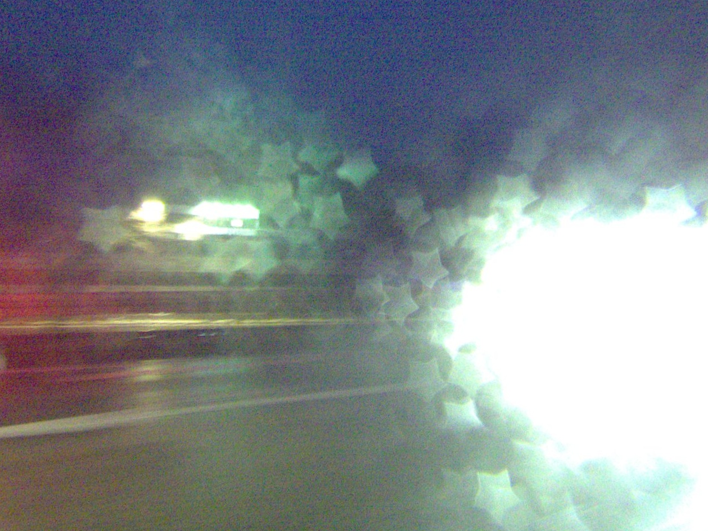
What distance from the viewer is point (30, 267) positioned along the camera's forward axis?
36214 millimetres

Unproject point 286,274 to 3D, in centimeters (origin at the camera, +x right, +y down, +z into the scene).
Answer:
(-544, 73, 4428)

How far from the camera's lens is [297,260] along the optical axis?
4463 centimetres

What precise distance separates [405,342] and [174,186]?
19.7 m

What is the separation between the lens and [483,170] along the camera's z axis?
35.3 m

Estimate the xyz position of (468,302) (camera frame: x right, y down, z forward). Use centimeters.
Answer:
(216, 67, 1065)

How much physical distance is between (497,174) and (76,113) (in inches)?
944

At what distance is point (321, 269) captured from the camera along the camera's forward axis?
4543cm

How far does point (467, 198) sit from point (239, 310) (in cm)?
2893

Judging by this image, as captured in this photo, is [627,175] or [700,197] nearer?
[627,175]

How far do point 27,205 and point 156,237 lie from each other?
18.4ft

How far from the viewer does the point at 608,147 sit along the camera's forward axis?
5.85 meters

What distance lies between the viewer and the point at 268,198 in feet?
88.3

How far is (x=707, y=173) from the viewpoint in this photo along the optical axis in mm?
24207

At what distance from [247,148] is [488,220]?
16.3m

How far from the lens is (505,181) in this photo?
3454 cm

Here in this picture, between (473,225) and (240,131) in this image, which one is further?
(473,225)

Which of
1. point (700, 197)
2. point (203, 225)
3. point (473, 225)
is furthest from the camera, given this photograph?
point (473, 225)

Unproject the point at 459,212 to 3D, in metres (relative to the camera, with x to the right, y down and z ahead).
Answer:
(6.24, -3.06, 33.38)

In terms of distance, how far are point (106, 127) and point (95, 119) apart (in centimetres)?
91

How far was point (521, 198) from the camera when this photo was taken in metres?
34.7

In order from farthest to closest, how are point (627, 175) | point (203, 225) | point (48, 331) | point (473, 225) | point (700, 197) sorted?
point (473, 225) > point (203, 225) > point (700, 197) > point (48, 331) > point (627, 175)

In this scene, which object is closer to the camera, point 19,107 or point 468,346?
point 468,346
